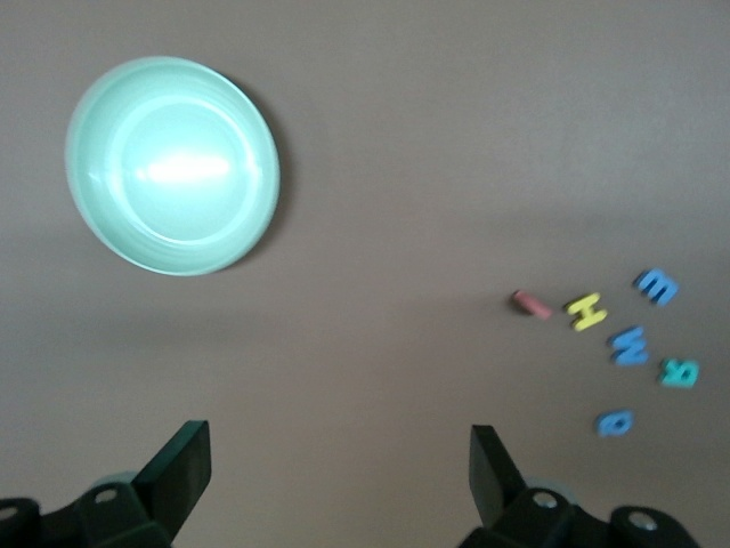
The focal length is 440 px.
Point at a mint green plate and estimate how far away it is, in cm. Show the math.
Location: (173, 160)
Opposite edges: (172, 58), (172, 274)
Apparent span = 274 - 58 = 216 px
True span ≈ 19.9 cm
Distance from the camera = focal length · true span / apparent span = 440 · 19.9 / 216 = 40.5 cm
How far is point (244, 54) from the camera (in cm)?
41.7
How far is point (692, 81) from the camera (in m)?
0.415
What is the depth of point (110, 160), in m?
0.431
